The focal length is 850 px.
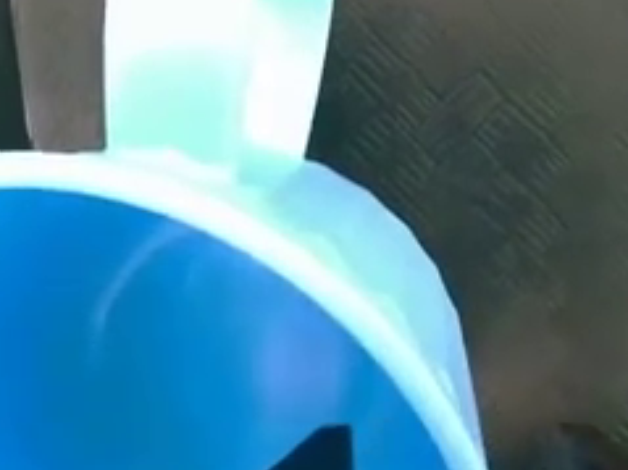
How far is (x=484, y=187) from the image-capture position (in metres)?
0.15

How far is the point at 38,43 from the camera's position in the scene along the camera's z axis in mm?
159

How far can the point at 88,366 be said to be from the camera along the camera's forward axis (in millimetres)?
141

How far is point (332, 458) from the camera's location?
91mm

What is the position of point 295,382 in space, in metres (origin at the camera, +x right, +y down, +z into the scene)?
(-0.003, 0.026, 0.148)

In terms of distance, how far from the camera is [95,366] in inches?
5.59

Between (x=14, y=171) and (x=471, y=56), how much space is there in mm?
97

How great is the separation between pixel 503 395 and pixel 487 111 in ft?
0.17

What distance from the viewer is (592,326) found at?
0.496 ft

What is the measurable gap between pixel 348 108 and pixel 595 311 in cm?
5.7

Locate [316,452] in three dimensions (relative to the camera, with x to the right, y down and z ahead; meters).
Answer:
(0.000, 0.024, 0.092)

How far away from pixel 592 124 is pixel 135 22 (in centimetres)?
9.0

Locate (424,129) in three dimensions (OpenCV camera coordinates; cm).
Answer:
(2.0, -1.8, 15.1)

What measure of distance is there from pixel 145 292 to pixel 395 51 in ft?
0.19

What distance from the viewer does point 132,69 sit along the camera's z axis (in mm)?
84

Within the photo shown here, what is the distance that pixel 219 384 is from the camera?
0.486 ft

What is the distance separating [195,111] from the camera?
0.272 ft
